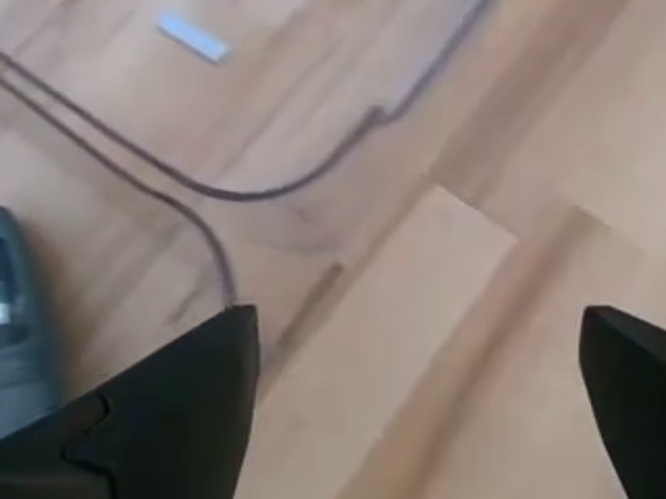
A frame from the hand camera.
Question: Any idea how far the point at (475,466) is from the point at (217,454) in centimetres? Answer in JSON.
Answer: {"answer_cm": 18.4}

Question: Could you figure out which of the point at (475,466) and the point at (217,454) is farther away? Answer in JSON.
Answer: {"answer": "point at (475,466)"}

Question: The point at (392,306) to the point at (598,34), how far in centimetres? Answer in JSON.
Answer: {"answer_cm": 15.1}

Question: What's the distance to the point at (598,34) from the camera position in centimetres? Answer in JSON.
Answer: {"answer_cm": 28.6}

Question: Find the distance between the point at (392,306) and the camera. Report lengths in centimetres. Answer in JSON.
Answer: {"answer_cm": 26.6}

